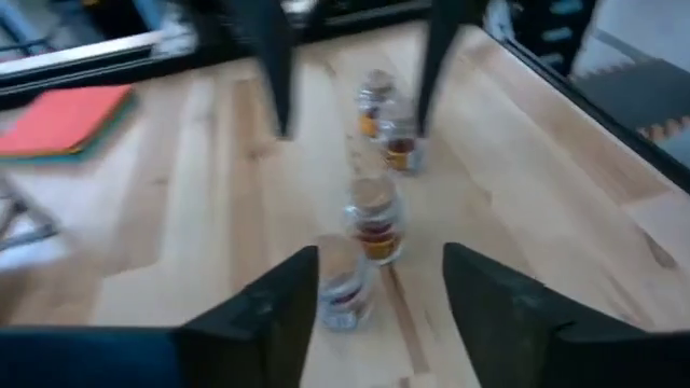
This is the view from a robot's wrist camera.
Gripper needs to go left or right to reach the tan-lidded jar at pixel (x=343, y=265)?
left
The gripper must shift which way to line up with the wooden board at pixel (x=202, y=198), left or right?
left
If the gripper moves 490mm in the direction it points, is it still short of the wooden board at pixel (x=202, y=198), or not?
no
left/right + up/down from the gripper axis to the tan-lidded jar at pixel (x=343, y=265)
1.3cm to the left, 4.3cm down
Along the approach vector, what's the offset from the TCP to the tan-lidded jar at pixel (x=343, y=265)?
6.7cm
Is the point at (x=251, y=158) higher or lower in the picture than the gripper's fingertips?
higher
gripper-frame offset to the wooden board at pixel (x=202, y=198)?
14.3cm to the left, 5.4cm down, 20.0cm forward
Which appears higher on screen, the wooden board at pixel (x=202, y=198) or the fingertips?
the wooden board at pixel (x=202, y=198)
